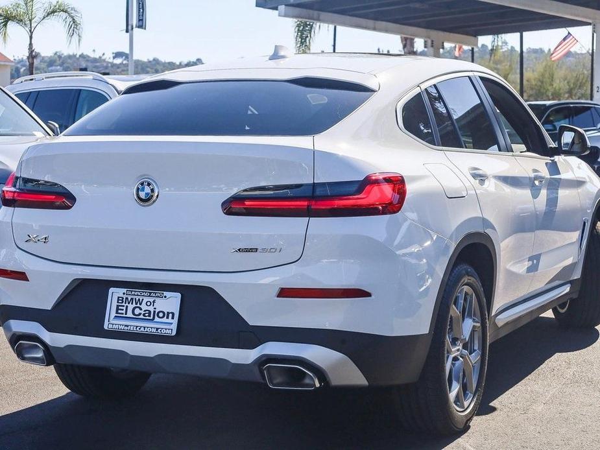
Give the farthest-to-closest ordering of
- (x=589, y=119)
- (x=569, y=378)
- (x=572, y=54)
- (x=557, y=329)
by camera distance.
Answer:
1. (x=572, y=54)
2. (x=589, y=119)
3. (x=557, y=329)
4. (x=569, y=378)

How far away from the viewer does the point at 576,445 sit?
437 cm

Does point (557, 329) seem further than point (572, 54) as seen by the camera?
No

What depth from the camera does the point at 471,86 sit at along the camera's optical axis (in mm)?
5227

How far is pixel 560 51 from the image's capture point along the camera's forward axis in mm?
38312

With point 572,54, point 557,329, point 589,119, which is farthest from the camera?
point 572,54

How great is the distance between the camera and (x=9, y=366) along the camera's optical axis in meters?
5.74

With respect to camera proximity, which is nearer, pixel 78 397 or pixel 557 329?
pixel 78 397

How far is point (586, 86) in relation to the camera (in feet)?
150

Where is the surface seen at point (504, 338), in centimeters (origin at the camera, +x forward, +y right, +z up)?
(662, 137, -77)

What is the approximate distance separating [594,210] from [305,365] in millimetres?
3352

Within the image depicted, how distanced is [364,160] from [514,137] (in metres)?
2.40

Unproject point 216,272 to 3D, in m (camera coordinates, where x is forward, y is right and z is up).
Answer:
(3.75, -0.32, -0.18)

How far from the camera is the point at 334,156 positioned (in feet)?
12.3

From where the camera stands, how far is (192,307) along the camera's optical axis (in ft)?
12.4

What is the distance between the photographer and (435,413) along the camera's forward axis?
13.8ft

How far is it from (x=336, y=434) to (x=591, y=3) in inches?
989

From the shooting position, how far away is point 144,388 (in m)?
5.29

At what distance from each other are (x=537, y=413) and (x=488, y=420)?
29 centimetres

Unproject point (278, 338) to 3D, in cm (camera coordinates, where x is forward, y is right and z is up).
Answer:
(371, -8, -43)

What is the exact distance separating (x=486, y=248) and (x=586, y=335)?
7.99 ft

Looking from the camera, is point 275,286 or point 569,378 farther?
point 569,378

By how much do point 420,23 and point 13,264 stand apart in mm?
28790
